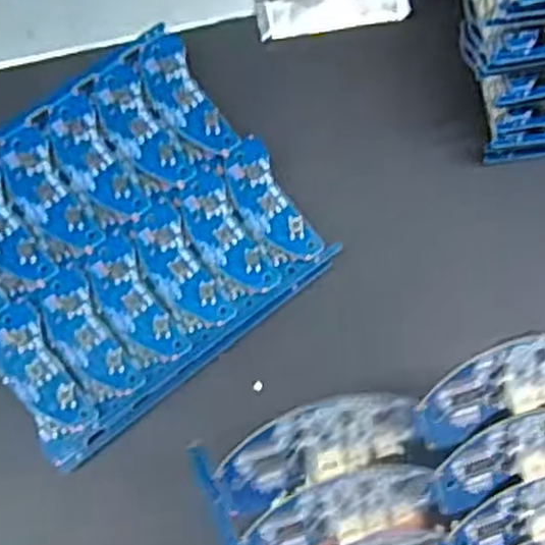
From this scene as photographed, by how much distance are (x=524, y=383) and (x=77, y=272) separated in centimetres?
22.5

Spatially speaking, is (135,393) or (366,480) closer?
(366,480)

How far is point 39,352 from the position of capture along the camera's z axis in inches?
14.15

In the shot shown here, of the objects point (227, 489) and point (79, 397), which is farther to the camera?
point (79, 397)

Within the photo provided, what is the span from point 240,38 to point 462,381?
250mm

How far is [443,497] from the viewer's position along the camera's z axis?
232mm

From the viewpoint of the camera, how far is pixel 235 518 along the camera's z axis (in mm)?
227

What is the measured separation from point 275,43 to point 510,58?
143 mm

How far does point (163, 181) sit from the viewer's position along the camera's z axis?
0.379 m

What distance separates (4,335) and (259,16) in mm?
202

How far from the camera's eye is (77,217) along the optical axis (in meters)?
0.377

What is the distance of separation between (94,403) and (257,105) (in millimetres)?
171

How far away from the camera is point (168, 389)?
1.195 ft

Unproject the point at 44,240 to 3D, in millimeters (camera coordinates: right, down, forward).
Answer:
(-103, -12, 375)

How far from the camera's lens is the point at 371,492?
9.10 inches

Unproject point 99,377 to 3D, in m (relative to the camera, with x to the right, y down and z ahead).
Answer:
(-0.078, 0.050, 0.358)

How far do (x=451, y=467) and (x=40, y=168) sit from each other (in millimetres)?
248

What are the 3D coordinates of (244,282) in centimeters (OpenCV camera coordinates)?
(-1.2, 0.6, 36.6)

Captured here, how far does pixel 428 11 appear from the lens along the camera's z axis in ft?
1.331

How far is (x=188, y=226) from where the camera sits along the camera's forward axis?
0.373m

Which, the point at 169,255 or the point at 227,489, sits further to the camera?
the point at 169,255
